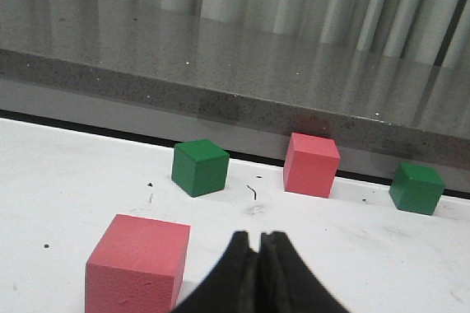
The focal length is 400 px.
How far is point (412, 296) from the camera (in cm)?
39.2
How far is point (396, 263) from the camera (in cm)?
43.2
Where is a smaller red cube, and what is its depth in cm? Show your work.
Pixel: (312, 164)
Endpoints: (305, 195), (316, 136)
Apparent size = √((316 − 305)² + (195 − 136)²) = 60 px
Actual size ≈ 8.1 cm
Distance from the camera = focal length × actual size ÷ apparent size = 400 × 8.1 ÷ 60 = 54.0 cm
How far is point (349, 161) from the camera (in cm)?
58.8
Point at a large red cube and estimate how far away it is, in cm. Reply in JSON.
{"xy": [137, 272], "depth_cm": 26.8}
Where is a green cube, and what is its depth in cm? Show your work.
Pixel: (199, 167)
Endpoints: (197, 196), (202, 139)
Apparent size = √((202 − 197)² + (196 − 139)²) = 57 px
Actual size ≈ 7.1 cm
Distance from the camera = focal length × actual size ÷ apparent size = 400 × 7.1 ÷ 57 = 49.8 cm
